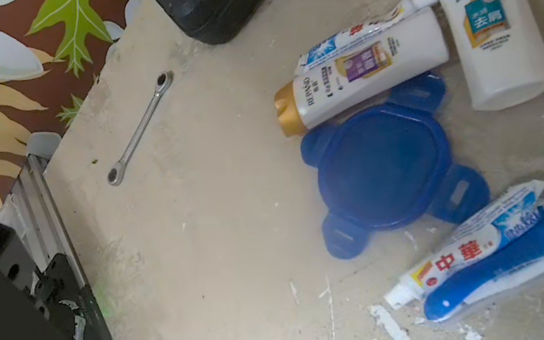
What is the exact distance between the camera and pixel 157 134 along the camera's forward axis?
488mm

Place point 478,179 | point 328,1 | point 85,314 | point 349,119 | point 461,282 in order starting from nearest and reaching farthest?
1. point 461,282
2. point 478,179
3. point 349,119
4. point 328,1
5. point 85,314

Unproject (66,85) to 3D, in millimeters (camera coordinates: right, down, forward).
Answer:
(-311, -122, 631)

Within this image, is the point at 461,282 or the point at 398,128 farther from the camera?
the point at 398,128

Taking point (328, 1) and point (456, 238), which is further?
point (328, 1)

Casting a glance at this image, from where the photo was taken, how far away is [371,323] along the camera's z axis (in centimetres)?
31.9

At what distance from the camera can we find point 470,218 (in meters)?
0.30

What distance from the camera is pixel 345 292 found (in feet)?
1.09

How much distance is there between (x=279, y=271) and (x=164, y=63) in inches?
10.94

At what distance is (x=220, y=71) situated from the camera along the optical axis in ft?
1.51

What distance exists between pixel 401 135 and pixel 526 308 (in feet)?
0.40

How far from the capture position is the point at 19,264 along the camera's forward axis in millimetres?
153

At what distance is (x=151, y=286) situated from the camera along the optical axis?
1.408 ft

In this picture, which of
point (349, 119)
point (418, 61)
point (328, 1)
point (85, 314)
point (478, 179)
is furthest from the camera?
point (85, 314)

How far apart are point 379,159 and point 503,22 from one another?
98 mm

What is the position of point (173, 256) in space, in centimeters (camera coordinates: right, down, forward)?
(-9.8, 8.1, 42.4)

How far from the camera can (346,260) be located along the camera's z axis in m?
0.34

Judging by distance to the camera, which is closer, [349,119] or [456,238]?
[456,238]

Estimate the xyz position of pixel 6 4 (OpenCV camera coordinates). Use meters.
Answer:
(-0.339, -0.202, 0.519)

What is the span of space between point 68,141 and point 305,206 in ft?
1.28

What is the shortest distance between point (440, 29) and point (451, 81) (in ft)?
0.11

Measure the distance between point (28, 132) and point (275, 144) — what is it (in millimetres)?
437

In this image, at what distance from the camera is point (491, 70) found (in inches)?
12.07
